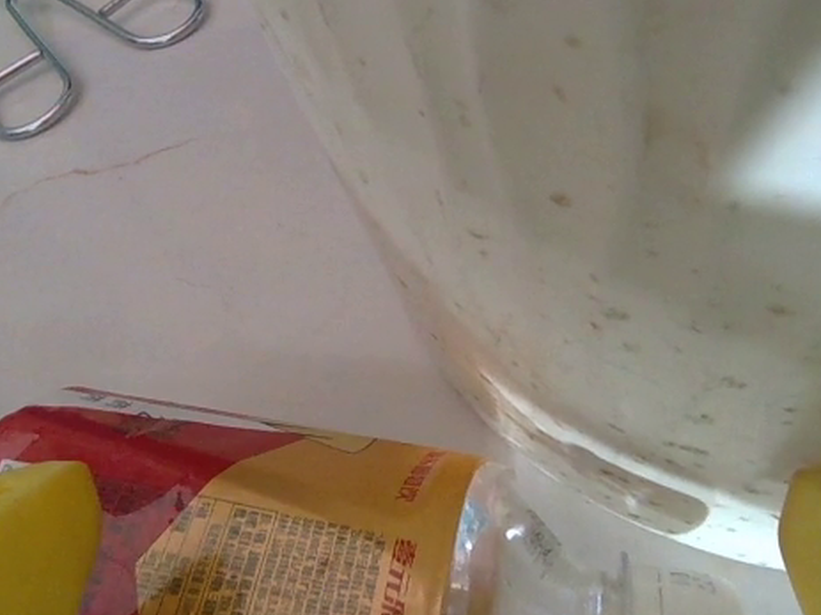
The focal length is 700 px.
If you pull the bin at (669, 146) toward the centre of the photo, on which side of it are you, right or left?
left

Moving the red-and-yellow label at (277, 553) the greatest distance sideways to touch a side border, which border, right or left, would it touch?
right

